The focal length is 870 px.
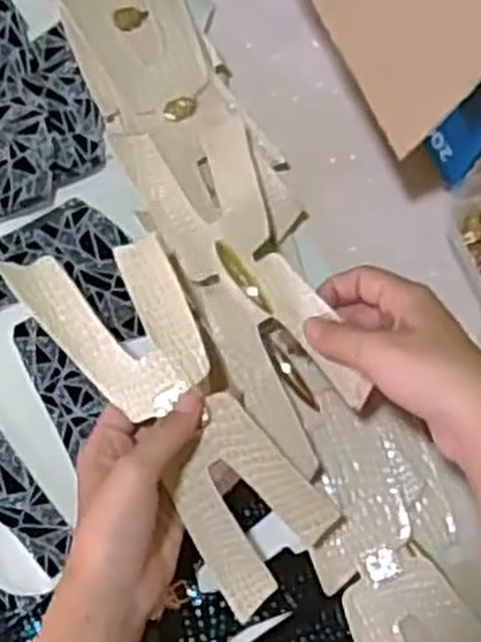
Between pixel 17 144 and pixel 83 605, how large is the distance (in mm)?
283

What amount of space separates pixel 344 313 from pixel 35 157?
20.7cm

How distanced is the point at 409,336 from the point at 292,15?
260 mm

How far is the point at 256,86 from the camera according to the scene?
1.908 feet

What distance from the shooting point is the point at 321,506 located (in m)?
0.45

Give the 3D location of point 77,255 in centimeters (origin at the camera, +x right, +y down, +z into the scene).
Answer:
(-9.6, -3.7, 51.8)

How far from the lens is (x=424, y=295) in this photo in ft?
1.47

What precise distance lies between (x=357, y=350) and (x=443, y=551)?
0.14 m

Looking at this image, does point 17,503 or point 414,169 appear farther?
point 414,169

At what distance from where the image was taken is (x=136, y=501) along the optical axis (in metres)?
0.40

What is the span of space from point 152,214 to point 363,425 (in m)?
0.17

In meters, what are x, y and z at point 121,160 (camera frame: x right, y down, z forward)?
(-0.072, -0.094, 0.537)

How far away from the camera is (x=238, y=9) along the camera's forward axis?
0.59 m

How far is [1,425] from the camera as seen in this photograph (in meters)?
0.48

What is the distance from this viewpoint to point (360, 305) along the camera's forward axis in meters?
0.48

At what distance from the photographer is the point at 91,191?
531mm

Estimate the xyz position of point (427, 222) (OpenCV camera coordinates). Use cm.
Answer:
(11.3, -5.7, 55.3)

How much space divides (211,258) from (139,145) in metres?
0.09

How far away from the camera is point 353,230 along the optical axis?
0.55 metres
